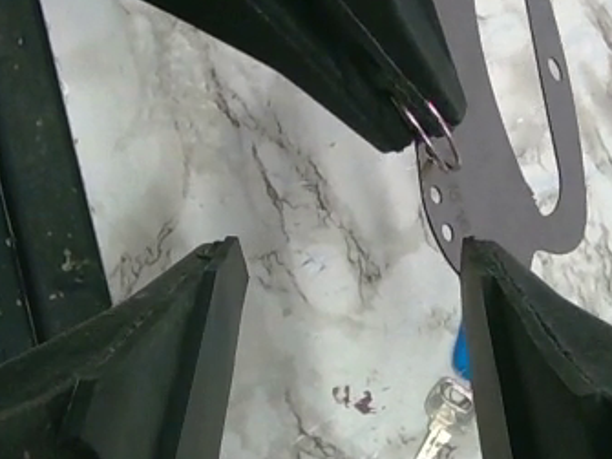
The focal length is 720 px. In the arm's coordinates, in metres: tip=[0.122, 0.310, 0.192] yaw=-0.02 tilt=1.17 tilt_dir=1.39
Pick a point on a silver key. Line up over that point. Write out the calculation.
Silver key: at (450, 401)
Going straight down, the gripper lands at: (226, 314)
Gap right in the image ~ 0.106 m
Gap up in the image ~ -0.040 m
Image right, in the arm's axes = (cos(yaw), sin(yaw)) = (cos(-0.02), sin(-0.02)) = (1.000, -0.020)
Image up, in the arm's axes = (-sin(yaw), cos(yaw)) = (0.020, 1.000)
Move = gap right * image right + gap up * image up = 0.106 * (1.000, -0.020) + (-0.040) * (0.020, 1.000) = (0.105, -0.042) m
New position = tip + move = (0.122, 0.310) + (0.105, -0.042) = (0.227, 0.268) m
Distance to move = sqrt(0.105**2 + (-0.042)**2) = 0.113 m
Lined up already (within 0.02 m)? 0.113 >= 0.02, so no
